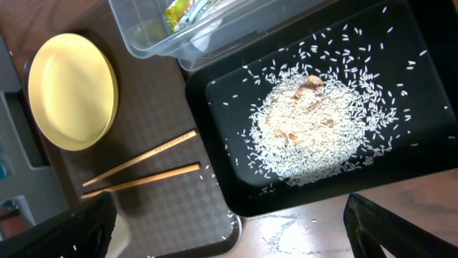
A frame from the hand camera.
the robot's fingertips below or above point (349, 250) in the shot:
above
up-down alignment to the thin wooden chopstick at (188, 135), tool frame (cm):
7.6 down
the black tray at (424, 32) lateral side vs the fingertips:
right
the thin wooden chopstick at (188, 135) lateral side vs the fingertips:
left
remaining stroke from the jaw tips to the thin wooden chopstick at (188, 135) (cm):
22.3
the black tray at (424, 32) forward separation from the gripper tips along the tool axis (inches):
7.3
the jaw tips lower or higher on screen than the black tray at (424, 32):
lower
